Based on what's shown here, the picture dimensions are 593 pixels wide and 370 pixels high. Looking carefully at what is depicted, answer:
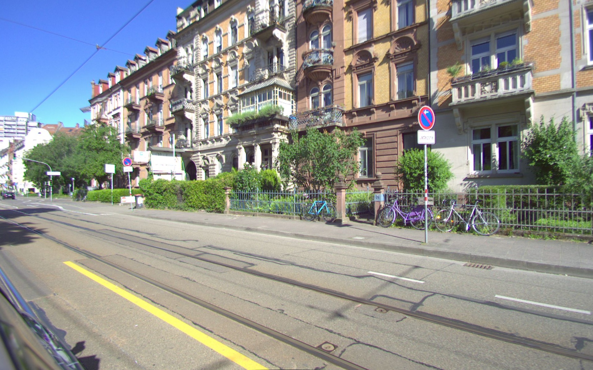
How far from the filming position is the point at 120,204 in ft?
92.2

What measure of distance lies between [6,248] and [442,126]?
17.0m

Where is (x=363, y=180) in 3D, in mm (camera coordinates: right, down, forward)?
(4232, -175, 18059)

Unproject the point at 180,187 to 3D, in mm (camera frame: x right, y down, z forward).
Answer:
(-7271, 185, 20173)

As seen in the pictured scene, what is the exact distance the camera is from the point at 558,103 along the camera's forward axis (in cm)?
1225

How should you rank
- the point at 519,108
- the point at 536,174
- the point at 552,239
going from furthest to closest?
the point at 519,108 > the point at 536,174 > the point at 552,239

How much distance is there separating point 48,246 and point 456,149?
16.1 metres

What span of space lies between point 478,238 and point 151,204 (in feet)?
69.3

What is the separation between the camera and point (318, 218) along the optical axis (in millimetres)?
12512

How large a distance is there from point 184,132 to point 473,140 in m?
26.3

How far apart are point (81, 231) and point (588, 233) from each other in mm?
15450

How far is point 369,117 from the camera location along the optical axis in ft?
58.3

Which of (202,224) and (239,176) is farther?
(239,176)

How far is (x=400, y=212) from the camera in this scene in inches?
402

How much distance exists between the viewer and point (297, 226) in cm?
1148

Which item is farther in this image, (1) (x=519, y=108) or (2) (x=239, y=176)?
(2) (x=239, y=176)

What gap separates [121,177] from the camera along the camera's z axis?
139 feet

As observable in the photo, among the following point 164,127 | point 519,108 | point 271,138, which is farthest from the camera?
point 164,127

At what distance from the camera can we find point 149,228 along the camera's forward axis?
1257 centimetres

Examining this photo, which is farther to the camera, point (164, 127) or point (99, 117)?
point (99, 117)

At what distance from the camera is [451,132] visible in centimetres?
1484

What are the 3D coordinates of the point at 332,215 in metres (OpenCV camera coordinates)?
(1.71, 1.27, 12.91)

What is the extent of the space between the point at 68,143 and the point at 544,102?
73199 mm
